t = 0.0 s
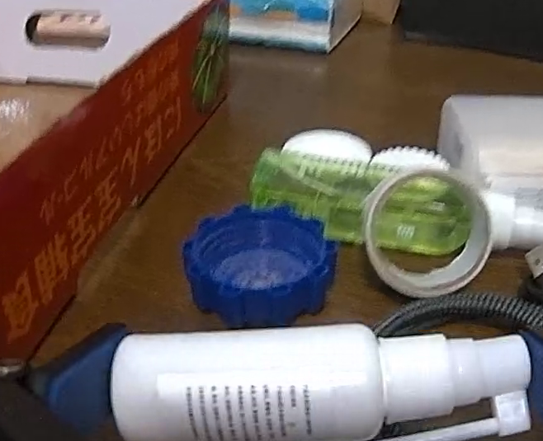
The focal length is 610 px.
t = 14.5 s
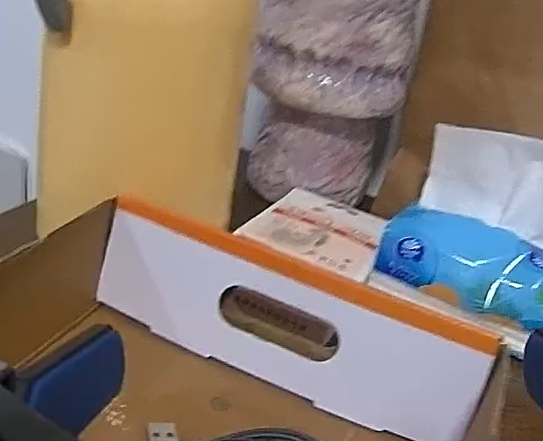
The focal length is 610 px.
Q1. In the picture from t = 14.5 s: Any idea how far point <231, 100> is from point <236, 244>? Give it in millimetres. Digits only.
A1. 106

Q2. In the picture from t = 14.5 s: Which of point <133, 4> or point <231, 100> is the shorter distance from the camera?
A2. point <133, 4>

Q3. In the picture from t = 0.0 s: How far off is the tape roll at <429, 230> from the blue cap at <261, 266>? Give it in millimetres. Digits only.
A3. 66

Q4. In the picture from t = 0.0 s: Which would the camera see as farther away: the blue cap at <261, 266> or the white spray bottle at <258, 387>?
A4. blue cap

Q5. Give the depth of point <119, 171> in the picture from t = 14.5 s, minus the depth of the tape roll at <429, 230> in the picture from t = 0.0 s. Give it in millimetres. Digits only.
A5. 127

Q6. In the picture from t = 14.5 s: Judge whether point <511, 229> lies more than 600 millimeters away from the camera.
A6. No

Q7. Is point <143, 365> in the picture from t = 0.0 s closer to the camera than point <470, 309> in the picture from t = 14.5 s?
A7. Yes

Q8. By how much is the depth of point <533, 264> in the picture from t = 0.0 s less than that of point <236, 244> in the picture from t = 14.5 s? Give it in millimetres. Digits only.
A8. 101

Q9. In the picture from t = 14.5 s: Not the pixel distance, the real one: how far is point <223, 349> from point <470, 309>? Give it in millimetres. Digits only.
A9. 161

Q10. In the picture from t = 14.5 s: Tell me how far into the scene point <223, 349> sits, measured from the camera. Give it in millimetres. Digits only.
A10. 331

